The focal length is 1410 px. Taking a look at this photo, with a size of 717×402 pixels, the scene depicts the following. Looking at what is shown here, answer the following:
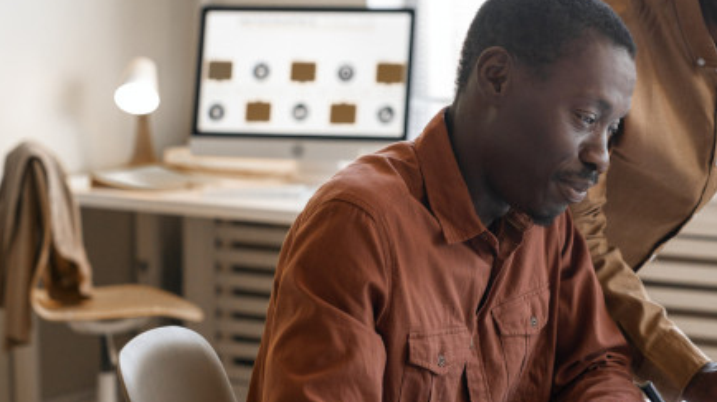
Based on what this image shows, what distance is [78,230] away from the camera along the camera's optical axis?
361 centimetres

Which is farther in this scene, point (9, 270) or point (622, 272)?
point (9, 270)

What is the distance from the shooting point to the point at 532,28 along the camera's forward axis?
4.53 feet

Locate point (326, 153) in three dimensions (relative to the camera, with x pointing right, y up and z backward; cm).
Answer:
(-9, 14, -401)

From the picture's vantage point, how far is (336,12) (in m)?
4.04

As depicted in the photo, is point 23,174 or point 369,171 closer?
point 369,171

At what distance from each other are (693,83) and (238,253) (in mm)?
2796

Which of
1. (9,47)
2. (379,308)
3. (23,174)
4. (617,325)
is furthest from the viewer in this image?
(9,47)

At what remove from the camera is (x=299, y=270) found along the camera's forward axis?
4.34 feet

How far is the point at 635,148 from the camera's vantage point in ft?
5.60

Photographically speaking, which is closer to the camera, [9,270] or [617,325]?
[617,325]

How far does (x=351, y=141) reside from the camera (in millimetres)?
3984

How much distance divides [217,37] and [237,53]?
8 cm

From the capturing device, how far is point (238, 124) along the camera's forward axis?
408 centimetres

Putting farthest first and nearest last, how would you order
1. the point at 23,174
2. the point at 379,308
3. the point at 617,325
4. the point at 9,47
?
the point at 9,47 > the point at 23,174 > the point at 617,325 > the point at 379,308

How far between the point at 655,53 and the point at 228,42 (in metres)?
2.52

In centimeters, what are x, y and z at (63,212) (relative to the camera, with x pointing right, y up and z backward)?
(-73, -3, -355)

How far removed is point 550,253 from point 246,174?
2.73m

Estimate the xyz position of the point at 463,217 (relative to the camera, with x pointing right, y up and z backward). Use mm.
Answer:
(107, -17, -1435)

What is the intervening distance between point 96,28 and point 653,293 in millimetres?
1899

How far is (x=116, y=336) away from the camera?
4.36 m

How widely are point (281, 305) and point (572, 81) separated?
35 cm

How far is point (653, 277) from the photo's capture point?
12.8 feet
